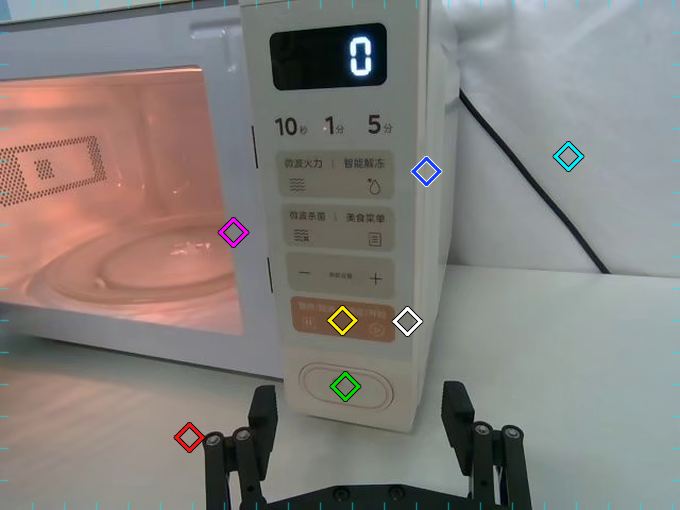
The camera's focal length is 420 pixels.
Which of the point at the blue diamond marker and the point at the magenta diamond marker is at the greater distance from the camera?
The point at the magenta diamond marker is further away.

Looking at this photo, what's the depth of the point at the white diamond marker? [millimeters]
I'd say 219 millimetres.

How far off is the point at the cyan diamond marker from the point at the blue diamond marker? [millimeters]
It's about 309 millimetres.

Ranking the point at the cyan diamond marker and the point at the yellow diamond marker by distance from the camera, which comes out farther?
The point at the cyan diamond marker is further away.

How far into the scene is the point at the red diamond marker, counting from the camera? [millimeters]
The camera is 274 millimetres from the point at the red diamond marker.

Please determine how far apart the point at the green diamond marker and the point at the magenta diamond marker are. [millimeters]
Looks like 111 millimetres.

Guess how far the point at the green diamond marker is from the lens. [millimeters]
Maybe 248 millimetres.

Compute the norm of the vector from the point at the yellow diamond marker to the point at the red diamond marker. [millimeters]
Approximately 138 millimetres.

